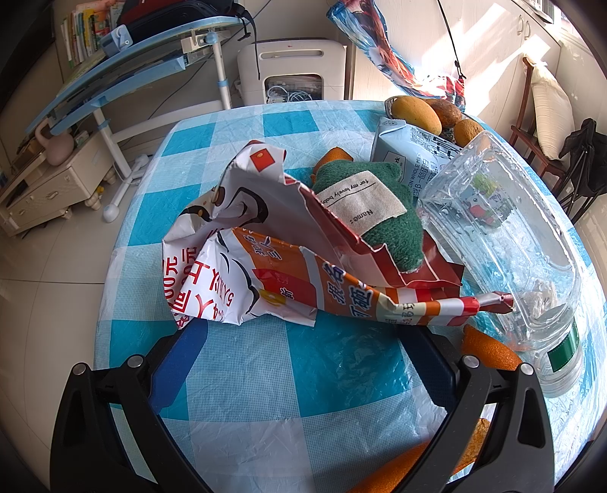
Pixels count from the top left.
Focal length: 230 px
depth to the surface at (280,302):
0.107 meters.
the torn snack wrapper seen at (265,265) camera range:
0.093 meters.
the surface at (353,273)/the surface at (480,220) farther from lens:
The surface at (480,220).
range offset the surface at (397,90) behind the surface at (203,175):
0.479 meters.
nearer to lens (the surface at (339,166) / the table seen at (296,398)):
The table seen at (296,398).
